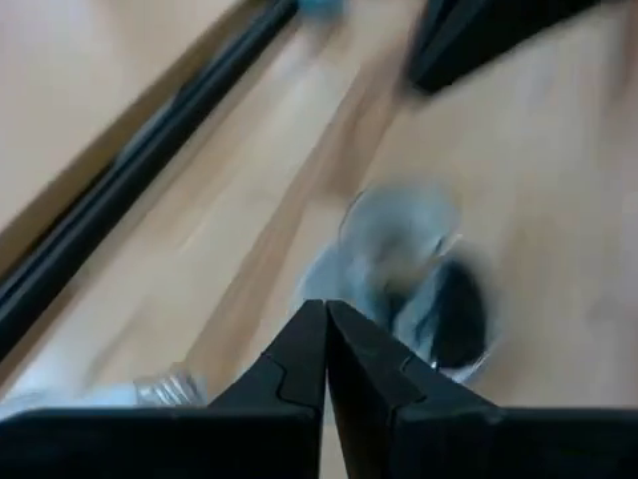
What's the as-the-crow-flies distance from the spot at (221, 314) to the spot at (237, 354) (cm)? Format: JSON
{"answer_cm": 2.7}
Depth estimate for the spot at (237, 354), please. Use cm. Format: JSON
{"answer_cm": 22.4}
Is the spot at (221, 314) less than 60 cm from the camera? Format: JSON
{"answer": true}
